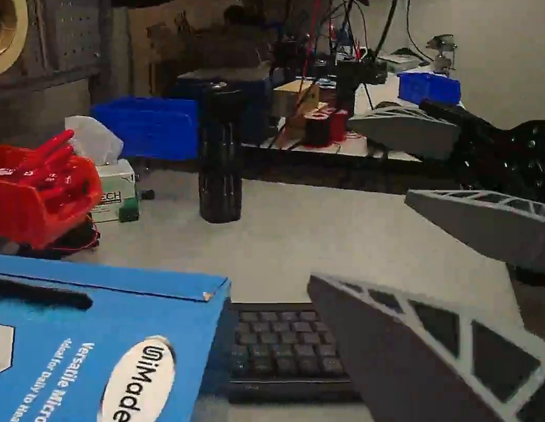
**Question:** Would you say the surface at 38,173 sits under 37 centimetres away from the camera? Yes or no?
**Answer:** no

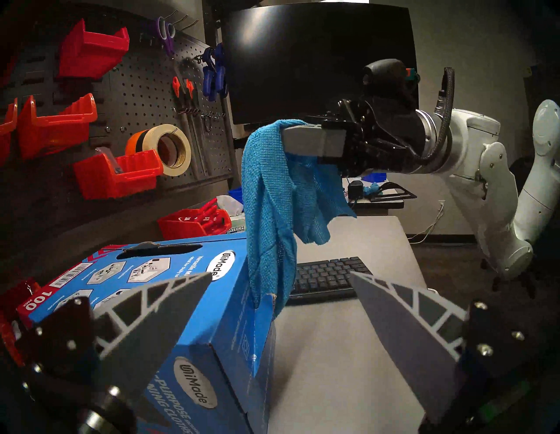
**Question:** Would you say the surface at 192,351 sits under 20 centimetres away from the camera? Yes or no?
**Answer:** yes

